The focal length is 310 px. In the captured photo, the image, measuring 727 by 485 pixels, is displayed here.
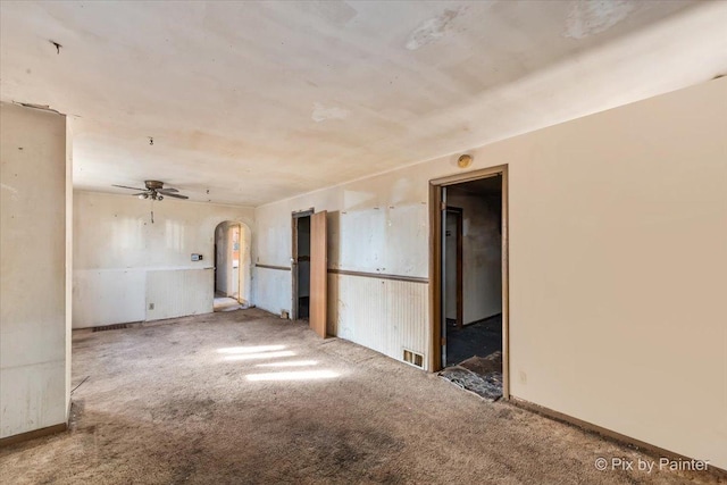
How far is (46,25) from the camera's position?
52.0 inches

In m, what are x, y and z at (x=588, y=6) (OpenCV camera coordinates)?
(0.90, -0.94, 1.23)

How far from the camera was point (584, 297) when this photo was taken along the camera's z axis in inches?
90.3

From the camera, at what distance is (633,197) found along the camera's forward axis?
2.09 m

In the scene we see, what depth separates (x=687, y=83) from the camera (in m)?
1.84

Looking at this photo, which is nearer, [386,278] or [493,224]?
[386,278]

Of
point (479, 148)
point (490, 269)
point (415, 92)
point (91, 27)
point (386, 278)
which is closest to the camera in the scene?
point (91, 27)

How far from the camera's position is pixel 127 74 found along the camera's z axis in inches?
67.0

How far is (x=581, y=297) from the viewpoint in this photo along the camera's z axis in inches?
90.9

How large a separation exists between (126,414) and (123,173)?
294 cm

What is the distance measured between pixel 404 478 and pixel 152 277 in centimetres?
589

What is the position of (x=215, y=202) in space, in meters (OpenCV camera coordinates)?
(-3.11, -0.83, 6.46)

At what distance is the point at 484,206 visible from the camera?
5652 mm

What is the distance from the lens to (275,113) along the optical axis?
2.20m

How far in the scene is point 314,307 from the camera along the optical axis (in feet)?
16.6

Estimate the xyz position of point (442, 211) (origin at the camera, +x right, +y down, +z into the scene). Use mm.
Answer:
(882, -342, 3443)

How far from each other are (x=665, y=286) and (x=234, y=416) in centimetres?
321

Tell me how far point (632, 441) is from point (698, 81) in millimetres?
2317

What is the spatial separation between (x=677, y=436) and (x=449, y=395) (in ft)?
4.90

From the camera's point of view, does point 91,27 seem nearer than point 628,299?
Yes

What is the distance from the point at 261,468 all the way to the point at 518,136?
311 cm

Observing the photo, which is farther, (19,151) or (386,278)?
(386,278)

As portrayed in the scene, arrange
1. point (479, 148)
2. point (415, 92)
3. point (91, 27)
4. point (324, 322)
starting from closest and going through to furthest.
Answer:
point (91, 27), point (415, 92), point (479, 148), point (324, 322)
